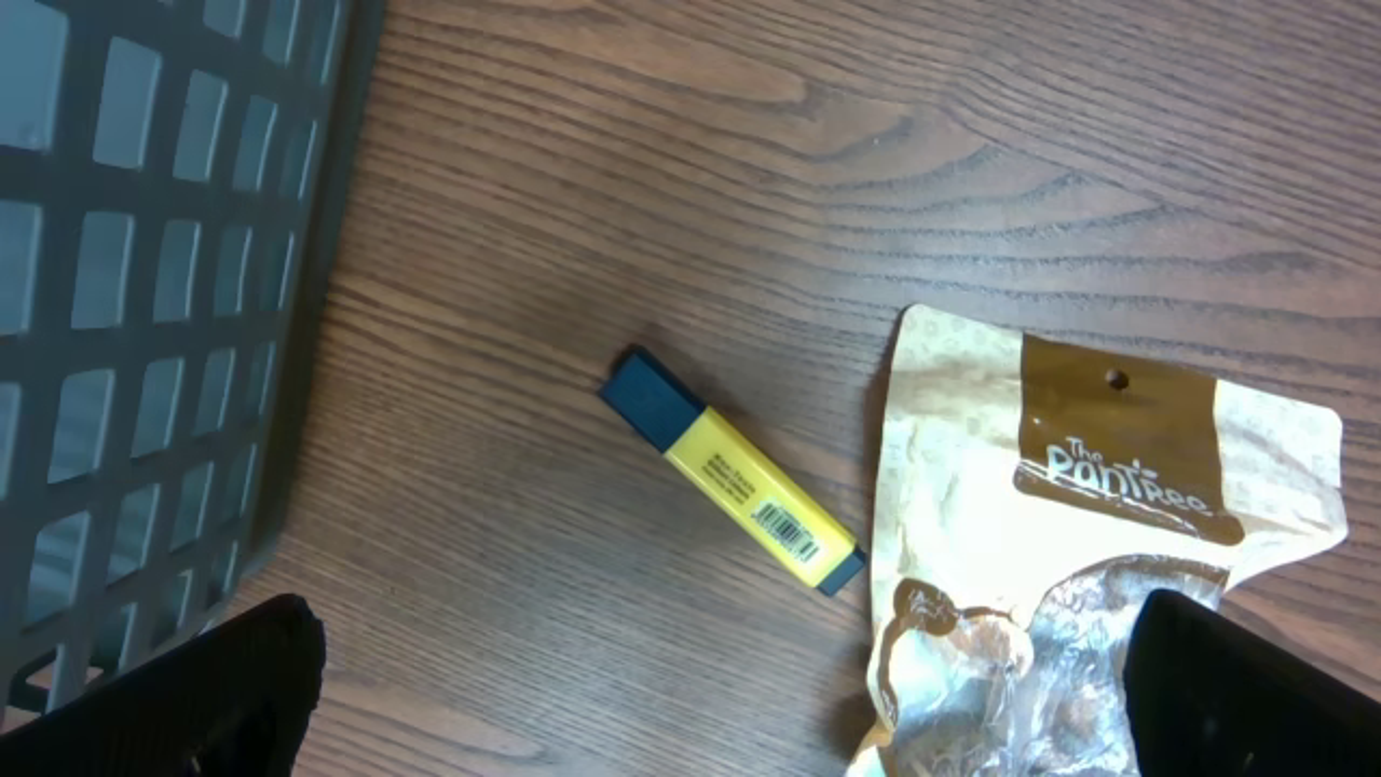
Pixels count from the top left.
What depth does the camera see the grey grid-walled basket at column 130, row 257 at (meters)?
0.154 m.

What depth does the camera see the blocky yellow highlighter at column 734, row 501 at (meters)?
0.255 m.

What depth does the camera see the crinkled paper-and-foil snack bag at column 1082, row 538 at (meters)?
0.228 m.

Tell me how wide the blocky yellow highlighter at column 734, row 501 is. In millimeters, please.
25 mm.

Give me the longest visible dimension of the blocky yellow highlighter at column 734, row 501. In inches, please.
4.6 in.

